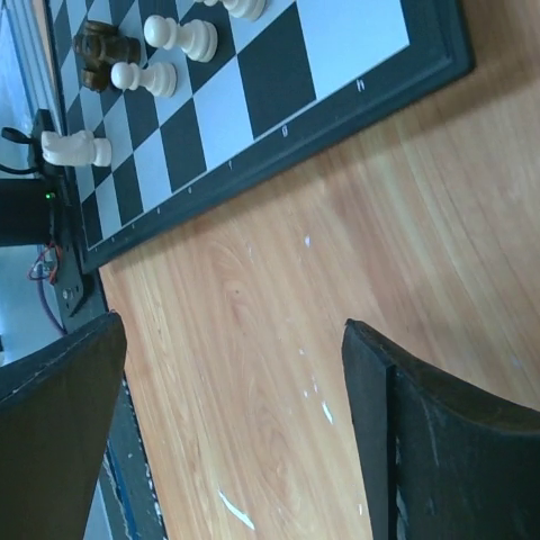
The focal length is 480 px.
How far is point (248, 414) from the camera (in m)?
0.24
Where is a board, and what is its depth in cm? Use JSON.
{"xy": [317, 66], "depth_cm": 15.5}
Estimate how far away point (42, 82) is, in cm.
48.6
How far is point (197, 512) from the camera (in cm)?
30.2
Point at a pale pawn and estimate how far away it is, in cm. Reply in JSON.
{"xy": [191, 36], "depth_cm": 19.3}
